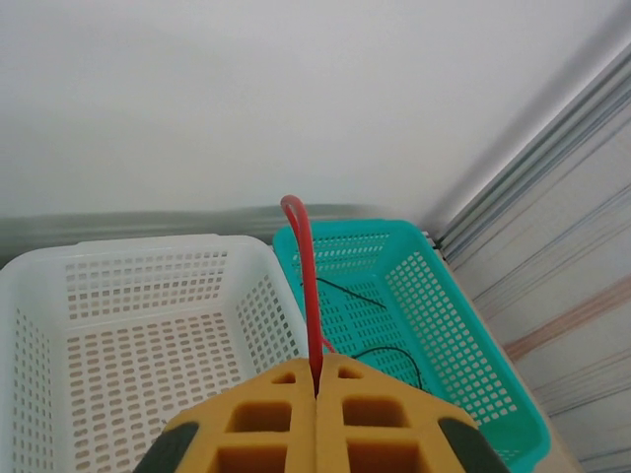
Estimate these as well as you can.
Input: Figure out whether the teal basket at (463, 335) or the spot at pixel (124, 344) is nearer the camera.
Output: The spot at pixel (124, 344)
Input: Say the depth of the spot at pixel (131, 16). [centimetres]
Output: About 32.0 cm
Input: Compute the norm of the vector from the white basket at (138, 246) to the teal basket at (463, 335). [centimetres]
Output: About 43.9 cm
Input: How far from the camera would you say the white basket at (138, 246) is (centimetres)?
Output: About 39.5 cm
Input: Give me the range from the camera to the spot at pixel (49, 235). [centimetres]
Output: About 48.6 cm
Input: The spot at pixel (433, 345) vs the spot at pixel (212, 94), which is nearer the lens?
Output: The spot at pixel (212, 94)
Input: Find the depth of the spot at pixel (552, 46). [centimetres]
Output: About 54.7 cm
